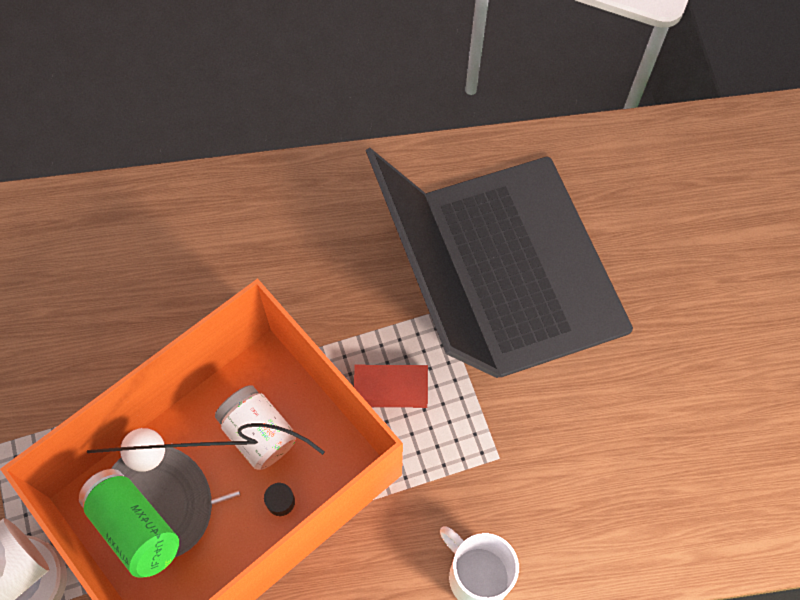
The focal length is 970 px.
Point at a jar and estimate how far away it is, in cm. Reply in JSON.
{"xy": [255, 411], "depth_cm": 130.0}
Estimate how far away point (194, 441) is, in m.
1.39
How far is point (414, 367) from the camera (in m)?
1.40
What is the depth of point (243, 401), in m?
1.30
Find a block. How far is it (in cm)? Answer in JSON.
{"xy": [392, 385], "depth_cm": 138.9}
